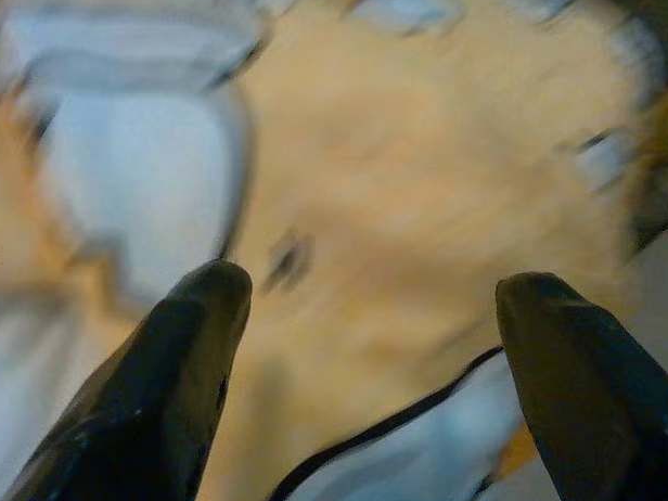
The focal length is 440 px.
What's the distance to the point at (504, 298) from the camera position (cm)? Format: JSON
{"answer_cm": 10.0}
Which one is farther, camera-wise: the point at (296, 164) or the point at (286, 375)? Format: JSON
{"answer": "point at (296, 164)"}
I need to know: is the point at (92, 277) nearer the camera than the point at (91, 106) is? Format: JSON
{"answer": true}
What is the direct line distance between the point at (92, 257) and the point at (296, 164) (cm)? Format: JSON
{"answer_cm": 9.6}
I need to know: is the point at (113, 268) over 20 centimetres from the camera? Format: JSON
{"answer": false}
